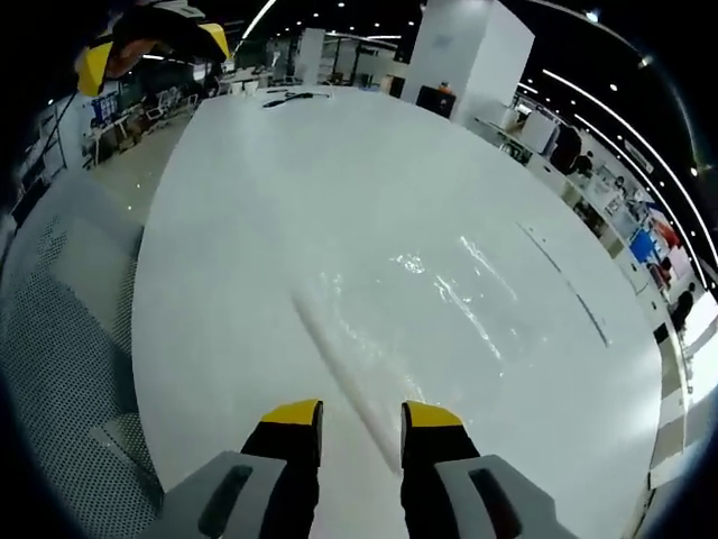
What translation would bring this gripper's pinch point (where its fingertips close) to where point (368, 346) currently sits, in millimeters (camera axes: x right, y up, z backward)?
(-5, 11, -50)

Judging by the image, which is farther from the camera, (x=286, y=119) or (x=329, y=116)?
(x=329, y=116)

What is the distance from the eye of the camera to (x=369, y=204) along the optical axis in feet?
0.94

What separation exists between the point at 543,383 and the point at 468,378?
4.06 inches

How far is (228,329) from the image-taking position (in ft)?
0.53

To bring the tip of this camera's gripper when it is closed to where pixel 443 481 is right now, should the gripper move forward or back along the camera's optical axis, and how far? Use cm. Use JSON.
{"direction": "back", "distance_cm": 8.2}

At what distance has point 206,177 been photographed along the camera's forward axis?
28.1cm

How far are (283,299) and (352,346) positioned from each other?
2.70 inches

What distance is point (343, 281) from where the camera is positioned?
210 millimetres

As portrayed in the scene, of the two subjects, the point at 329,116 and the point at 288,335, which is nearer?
the point at 288,335

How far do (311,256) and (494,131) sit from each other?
3147 mm

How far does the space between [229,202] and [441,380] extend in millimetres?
303

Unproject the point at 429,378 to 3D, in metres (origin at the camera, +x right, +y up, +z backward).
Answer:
(0.053, -0.070, -0.169)

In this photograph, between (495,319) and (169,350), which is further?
(495,319)

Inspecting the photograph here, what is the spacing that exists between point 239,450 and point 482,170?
2.242ft

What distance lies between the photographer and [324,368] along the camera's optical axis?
16.1 centimetres

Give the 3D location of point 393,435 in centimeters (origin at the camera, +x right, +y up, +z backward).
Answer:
(2.3, -10.1, -14.0)

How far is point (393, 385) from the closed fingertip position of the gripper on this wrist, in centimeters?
3.9

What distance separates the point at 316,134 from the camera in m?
0.43

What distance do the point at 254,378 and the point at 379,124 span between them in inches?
27.39

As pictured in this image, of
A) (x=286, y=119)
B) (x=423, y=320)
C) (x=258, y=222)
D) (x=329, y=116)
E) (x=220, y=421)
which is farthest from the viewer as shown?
(x=329, y=116)

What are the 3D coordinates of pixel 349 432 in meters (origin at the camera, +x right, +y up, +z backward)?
(-0.007, -0.096, -0.137)

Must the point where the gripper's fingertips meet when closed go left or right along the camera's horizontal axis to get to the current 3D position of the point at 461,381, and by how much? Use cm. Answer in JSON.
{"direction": "right", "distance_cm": 7.1}

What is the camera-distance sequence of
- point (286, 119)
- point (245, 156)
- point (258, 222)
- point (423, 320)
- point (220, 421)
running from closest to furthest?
point (220, 421) < point (423, 320) < point (258, 222) < point (245, 156) < point (286, 119)

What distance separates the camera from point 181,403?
119mm

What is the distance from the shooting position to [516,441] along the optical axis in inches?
5.51

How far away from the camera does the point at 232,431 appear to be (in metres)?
0.12
